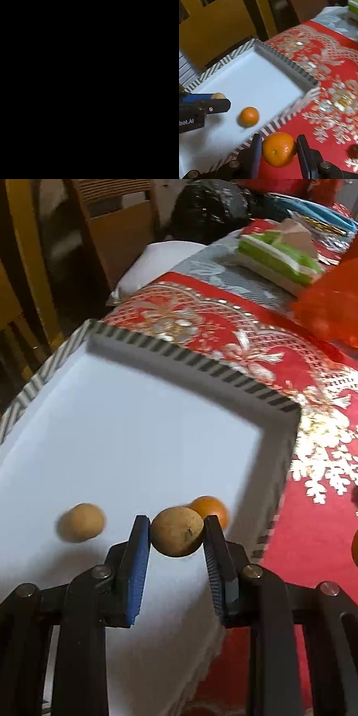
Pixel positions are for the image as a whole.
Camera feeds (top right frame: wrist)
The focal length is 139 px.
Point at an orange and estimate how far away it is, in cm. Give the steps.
Pixel: (248, 116)
Edge pixels: (239, 117), (259, 117)
Size in pixels = 259 - 239 = 20 px
Actual size: about 3.3 cm
Depth = focal length * actual size / size in pixels = 139 * 3.3 / 20 = 22.9 cm
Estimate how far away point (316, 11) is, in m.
0.719
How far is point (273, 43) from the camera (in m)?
0.358
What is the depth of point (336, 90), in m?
0.241
